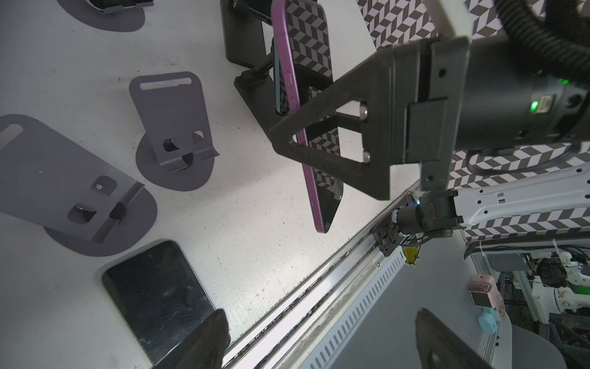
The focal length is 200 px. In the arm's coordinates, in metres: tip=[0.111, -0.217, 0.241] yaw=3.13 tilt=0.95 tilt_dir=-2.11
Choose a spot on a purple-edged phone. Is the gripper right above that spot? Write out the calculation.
Purple-edged phone: pixel (300, 26)
Going straight down, the gripper lands at: (215, 285)
Offset right in the picture ≈ -0.016 m (as if seen from straight overhead; perspective puts the point's pixel right of the landing spot)
Offset up in the picture ≈ 0.149 m
Picture right, in the arm's axes = (cos(yaw), sin(yaw)) = (cos(3.13), sin(3.13)) = (-1.000, 0.012)
Picture up, in the arm's axes = (-sin(yaw), cos(yaw)) = (-0.012, -1.000)
Move = offset right × picture right + offset up × picture up = -0.016 × (-1.000, 0.012) + 0.149 × (-0.012, -1.000) = (0.014, -0.149) m
New position = tip + move = (0.111, -0.217) + (0.014, -0.149) = (0.125, -0.366) m
Distance to move = √(0.014² + (-0.149)²) = 0.150 m
Lined up (within 0.02 m)? 0.150 ≥ 0.02, so no
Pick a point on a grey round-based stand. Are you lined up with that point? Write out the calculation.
Grey round-based stand: pixel (132, 228)
Going straight down, the gripper lands at: (215, 285)
Offset right in the picture ≈ -0.098 m
Offset up in the picture ≈ 0.062 m
Picture right, in the arm's axes = (cos(yaw), sin(yaw)) = (cos(3.13), sin(3.13)) = (-1.000, 0.012)
Picture up, in the arm's axes = (-sin(yaw), cos(yaw)) = (-0.012, -1.000)
Move = offset right × picture right + offset up × picture up = -0.098 × (-1.000, 0.012) + 0.062 × (-0.012, -1.000) = (0.097, -0.063) m
New position = tip + move = (0.111, -0.217) + (0.097, -0.063) = (0.208, -0.280) m
Distance to move = √(0.097² + (-0.063)²) = 0.116 m
Lined up (within 0.02 m)? 0.116 ≥ 0.02, so no
